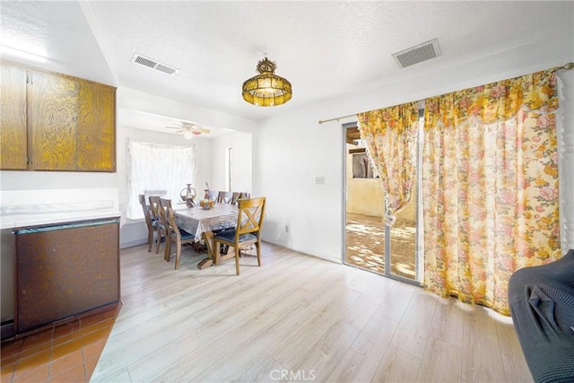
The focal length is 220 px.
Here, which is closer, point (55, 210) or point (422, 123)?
point (55, 210)

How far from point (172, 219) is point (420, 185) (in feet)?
10.3

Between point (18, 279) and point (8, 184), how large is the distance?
0.83 meters

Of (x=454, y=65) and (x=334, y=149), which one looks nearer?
(x=454, y=65)

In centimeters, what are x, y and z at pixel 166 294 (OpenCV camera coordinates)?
(-131, 112, 234)

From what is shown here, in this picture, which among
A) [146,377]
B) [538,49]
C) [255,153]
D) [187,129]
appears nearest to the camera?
[146,377]

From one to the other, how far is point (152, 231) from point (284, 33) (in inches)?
145

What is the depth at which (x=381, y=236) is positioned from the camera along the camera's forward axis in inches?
169

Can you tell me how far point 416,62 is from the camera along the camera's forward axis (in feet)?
7.22

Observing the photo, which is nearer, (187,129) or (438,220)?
(438,220)

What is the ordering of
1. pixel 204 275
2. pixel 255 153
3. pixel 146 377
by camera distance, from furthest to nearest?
pixel 255 153 > pixel 204 275 > pixel 146 377

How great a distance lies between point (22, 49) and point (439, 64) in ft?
11.8

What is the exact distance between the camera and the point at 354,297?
232 cm

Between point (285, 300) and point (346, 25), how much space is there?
8.40 feet

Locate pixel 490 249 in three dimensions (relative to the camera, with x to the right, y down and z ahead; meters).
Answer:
(1.94, 0.56, 2.06)

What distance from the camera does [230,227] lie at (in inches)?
126

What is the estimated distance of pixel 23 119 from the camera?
175cm

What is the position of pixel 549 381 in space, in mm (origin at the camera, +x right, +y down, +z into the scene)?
(853, 618, 700)

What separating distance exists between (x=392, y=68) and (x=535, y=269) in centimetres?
212

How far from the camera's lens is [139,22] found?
1.67 meters

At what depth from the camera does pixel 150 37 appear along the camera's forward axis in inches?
72.2

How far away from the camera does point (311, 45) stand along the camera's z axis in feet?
6.36

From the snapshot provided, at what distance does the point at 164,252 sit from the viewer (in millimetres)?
3484
